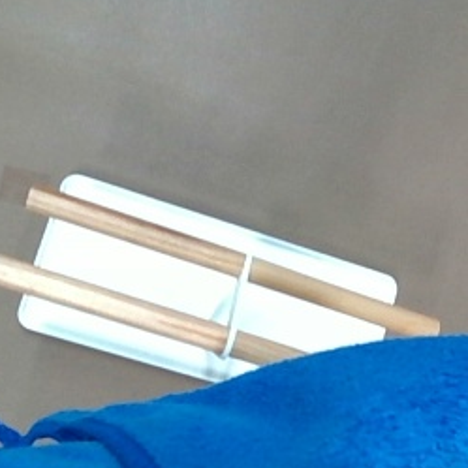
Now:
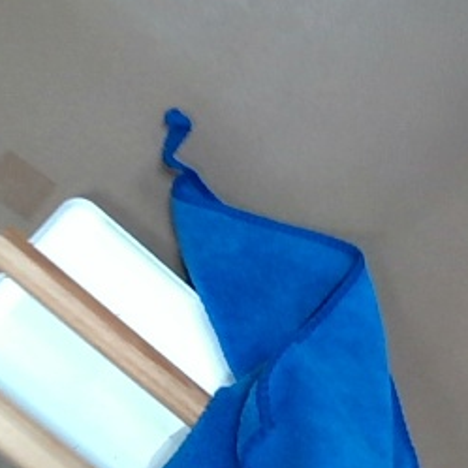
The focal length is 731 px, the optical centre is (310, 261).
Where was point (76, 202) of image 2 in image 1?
[71, 177]
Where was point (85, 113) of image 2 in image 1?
[47, 116]
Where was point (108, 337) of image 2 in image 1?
[131, 228]
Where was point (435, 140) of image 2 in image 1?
[303, 32]
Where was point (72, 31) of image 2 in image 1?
[13, 62]
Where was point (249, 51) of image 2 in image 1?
[143, 25]
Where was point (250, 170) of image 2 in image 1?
[181, 107]
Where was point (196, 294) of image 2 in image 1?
[181, 209]
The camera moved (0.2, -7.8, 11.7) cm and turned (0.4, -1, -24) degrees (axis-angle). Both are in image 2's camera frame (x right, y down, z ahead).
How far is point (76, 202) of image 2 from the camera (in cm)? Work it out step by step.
In image 1: (71, 177)
Lens distortion: small
Corrected for the turn = (71, 177) rotated by (-0.4, 1, 24) degrees = (138, 96)
Disparity in y = 96 - 202 = -106 px
Pixels from centre = 96 - 261 = -165 px
Depth = (focal length * move down - pixels from centre * move ahead) / disparity = (731 * (-7.8) - (-165) * 11.7) / (-106) = (-5701.8 - (-1930.5)) / (-106) = -3771.3 / (-106) = 35.6 cm
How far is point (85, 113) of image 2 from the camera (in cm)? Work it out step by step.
In image 1: (47, 116)
Lens distortion: small
Corrected for the turn = (47, 116) rotated by (-0.4, 1, 24) degrees = (141, 31)
Disparity in y = 31 - 113 = -82 px
Pixels from centre = 31 - 261 = -230 px
Depth = (focal length * move down - pixels from centre * move ahead) / disparity = (731 * (-7.8) - (-230) * 11.7) / (-82) = (-5701.8 - (-2691)) / (-82) = -3010.8 / (-82) = 36.7 cm
